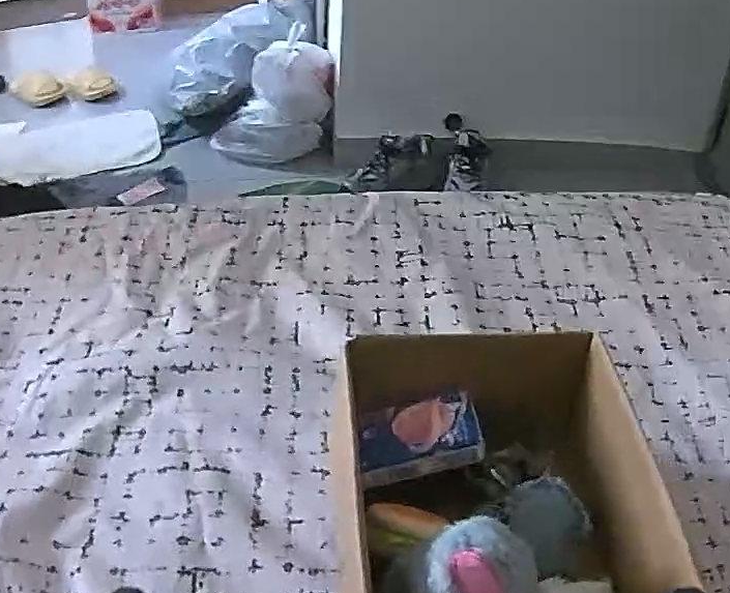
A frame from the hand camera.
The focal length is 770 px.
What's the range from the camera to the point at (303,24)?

Around 5.9 feet.

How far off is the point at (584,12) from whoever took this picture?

Around 5.2 feet.

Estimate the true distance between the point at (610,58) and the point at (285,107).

Around 2.5 feet.

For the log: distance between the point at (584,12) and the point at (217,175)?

Around 2.9 feet.

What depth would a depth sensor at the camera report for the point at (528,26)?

Around 5.3 feet.

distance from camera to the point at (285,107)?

Around 5.6 feet.

